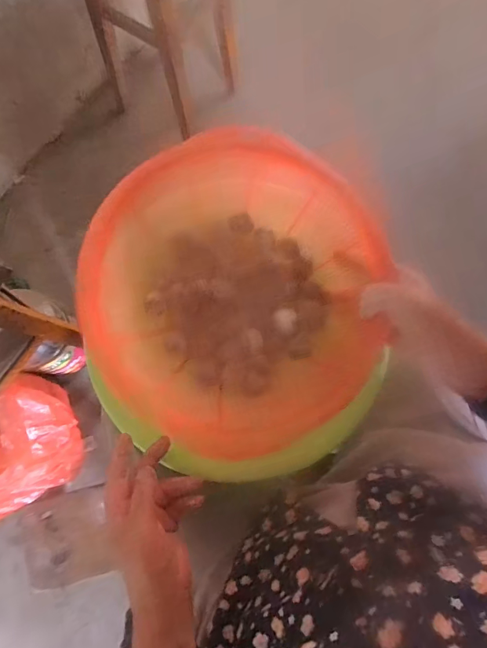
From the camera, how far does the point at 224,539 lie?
47.3cm

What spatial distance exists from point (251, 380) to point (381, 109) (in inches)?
41.86

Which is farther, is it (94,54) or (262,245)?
(94,54)

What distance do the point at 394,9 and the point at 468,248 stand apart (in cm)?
69.1

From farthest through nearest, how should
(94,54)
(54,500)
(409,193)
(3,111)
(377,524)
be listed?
1. (409,193)
2. (94,54)
3. (3,111)
4. (54,500)
5. (377,524)

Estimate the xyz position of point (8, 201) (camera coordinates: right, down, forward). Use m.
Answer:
(-0.619, -0.322, 1.069)

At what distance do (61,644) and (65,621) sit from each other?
0.057 m

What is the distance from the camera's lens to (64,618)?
904 mm

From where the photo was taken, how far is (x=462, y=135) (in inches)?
43.28

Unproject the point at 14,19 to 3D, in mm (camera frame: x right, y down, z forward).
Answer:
(-486, -647, 863)

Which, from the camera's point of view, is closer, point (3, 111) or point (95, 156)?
point (3, 111)

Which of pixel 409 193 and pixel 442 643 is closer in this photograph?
pixel 442 643

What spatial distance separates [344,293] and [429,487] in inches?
7.90

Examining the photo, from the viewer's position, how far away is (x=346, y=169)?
132.7 cm

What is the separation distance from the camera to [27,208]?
3.358 feet

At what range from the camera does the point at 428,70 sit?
3.601ft

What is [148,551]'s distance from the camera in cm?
34.5

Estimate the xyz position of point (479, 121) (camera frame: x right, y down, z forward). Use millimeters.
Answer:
(607, -522, 1067)

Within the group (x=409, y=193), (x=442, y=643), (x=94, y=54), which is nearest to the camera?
(x=442, y=643)

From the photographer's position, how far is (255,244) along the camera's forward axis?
0.452 meters

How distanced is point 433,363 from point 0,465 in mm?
658

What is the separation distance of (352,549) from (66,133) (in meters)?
1.174

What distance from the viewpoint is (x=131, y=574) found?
1.130 feet
